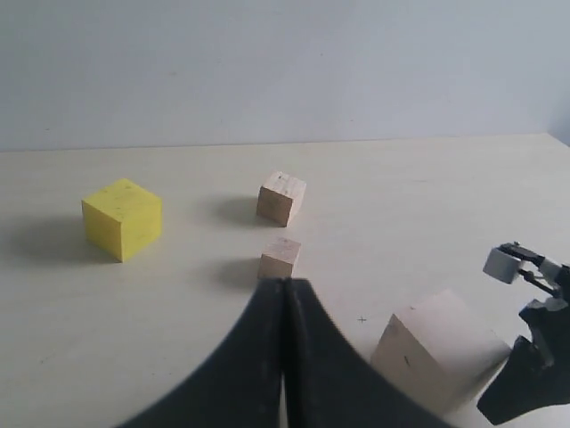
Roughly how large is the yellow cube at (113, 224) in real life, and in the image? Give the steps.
True span ~ 9.5 cm
Endpoints: (87, 239), (160, 199)
Span in the image = sqrt((160 - 87)**2 + (239 - 199)**2) = 83 px
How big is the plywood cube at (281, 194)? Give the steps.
True span ~ 6.4 cm
Endpoints: (271, 218), (289, 176)
Span in the image = sqrt((289 - 271)**2 + (218 - 176)**2) = 46 px
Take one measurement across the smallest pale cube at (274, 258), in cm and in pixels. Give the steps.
True span ~ 3.7 cm
Endpoints: (262, 255), (294, 263)
Span in the image = sqrt((294 - 262)**2 + (263 - 255)**2) = 33 px
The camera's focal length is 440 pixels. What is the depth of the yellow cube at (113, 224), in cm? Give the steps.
Distance = focal length * true span / span in the image = 440 * 9.5 / 83 = 50.4 cm
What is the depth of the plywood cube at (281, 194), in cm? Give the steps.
Distance = focal length * true span / span in the image = 440 * 6.4 / 46 = 61.2 cm
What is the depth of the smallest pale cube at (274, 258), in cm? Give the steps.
Distance = focal length * true span / span in the image = 440 * 3.7 / 33 = 49.3 cm
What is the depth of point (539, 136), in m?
1.00
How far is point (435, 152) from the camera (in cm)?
85.0
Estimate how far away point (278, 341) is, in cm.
8.9
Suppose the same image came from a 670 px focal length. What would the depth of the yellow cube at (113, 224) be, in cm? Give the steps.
Distance = focal length * true span / span in the image = 670 * 9.5 / 83 = 76.7 cm
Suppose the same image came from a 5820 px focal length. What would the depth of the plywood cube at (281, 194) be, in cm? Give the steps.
Distance = focal length * true span / span in the image = 5820 * 6.4 / 46 = 809.7 cm
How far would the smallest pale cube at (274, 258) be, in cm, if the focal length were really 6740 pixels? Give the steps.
Distance = focal length * true span / span in the image = 6740 * 3.7 / 33 = 755.7 cm
